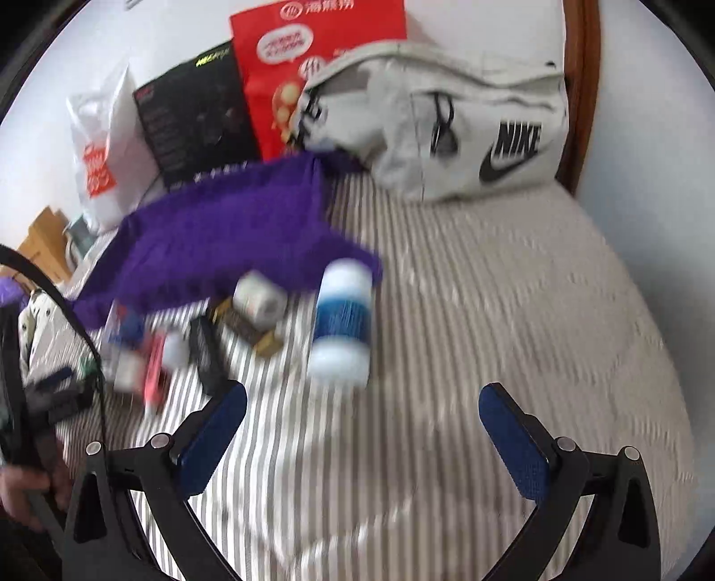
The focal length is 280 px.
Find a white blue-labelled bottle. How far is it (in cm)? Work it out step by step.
Pixel: (341, 335)
Edges: (315, 317), (370, 325)
Span in pixels = √((370 - 315)² + (325 - 317)²) = 56 px
Real span ≈ 3.3 cm
Depth = focal length · real span / span in pixels = 280 · 3.3 / 56 = 16.5 cm
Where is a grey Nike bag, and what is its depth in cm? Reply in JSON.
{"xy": [438, 126], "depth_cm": 21.1}
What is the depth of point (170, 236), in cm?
29.9
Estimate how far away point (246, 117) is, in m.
0.32
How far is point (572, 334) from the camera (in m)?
0.17
